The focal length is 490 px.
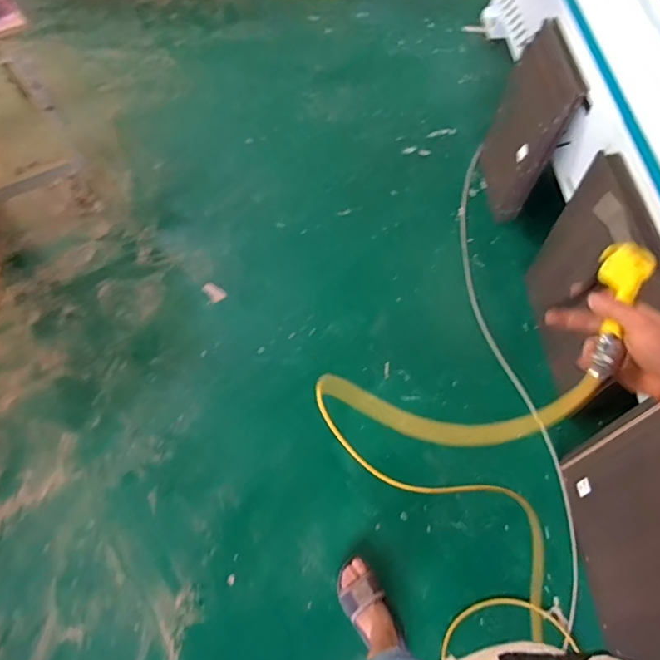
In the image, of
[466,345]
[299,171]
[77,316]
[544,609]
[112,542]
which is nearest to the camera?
[544,609]

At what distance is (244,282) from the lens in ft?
6.521

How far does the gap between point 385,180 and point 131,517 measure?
1620 millimetres

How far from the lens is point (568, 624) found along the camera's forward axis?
126.5 cm

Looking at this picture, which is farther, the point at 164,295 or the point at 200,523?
the point at 164,295

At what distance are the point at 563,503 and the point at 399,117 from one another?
1.856 meters

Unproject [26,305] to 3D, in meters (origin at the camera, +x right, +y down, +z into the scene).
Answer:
(-1.127, -0.087, 1.946)

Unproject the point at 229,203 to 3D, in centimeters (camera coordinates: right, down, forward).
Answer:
(-41.8, -54.0, 217.4)

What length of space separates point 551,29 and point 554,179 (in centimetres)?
52.9

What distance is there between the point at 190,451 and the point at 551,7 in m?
2.115

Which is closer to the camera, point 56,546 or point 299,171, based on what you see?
point 56,546

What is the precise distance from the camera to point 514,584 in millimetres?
1340

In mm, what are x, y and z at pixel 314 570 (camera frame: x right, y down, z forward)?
(-41, 702, 1392)

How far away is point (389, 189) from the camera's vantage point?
2155mm

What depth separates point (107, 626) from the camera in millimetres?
1348

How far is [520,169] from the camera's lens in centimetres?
189.3

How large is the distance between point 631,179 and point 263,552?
1.516 meters

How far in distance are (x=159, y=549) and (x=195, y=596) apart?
0.176 m

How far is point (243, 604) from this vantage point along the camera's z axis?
1368 mm

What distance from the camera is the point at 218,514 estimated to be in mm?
1475

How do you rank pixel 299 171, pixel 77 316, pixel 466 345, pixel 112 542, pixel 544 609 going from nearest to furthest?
pixel 544 609, pixel 112 542, pixel 466 345, pixel 77 316, pixel 299 171

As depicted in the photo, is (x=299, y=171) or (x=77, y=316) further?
(x=299, y=171)

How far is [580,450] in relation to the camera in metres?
1.381
